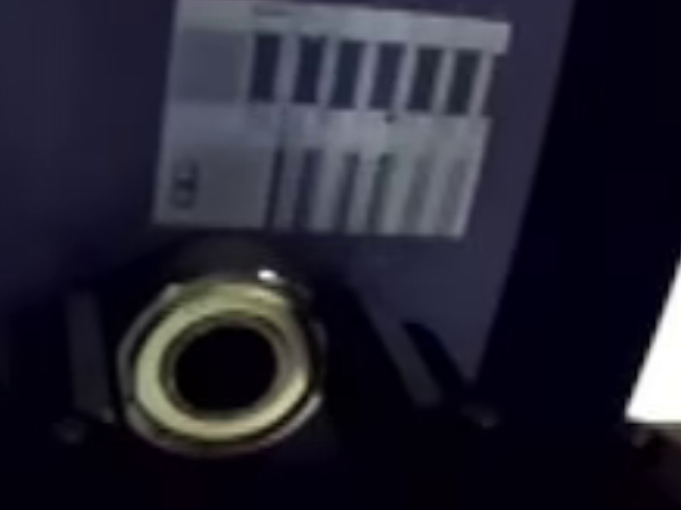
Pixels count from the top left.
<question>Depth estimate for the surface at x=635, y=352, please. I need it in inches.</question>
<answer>The depth is 7.1 inches.</answer>
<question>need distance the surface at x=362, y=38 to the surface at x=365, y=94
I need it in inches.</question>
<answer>About 0.3 inches.</answer>
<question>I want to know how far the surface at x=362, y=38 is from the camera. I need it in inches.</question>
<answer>The depth is 6.6 inches.</answer>
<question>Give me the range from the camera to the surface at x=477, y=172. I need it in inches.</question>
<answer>Approximately 7.2 inches.</answer>
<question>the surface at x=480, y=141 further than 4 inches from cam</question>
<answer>Yes</answer>
